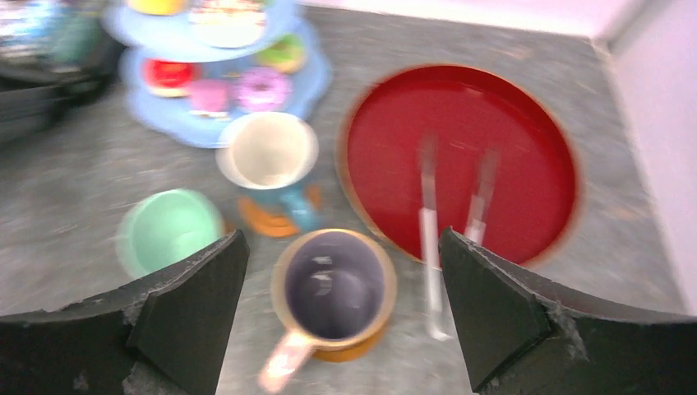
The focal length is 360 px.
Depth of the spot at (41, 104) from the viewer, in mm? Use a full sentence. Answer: The distance between the lens and the spot at (41, 104) is 376 millimetres.
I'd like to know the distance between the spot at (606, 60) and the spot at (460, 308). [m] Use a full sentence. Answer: From the spot at (606, 60) to the spot at (460, 308) it is 0.639 metres.
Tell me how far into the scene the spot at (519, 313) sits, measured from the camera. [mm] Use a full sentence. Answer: The camera is separated from the spot at (519, 313) by 82 millimetres.
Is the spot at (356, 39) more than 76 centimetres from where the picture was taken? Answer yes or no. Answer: no
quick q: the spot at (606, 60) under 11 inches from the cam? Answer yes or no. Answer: no
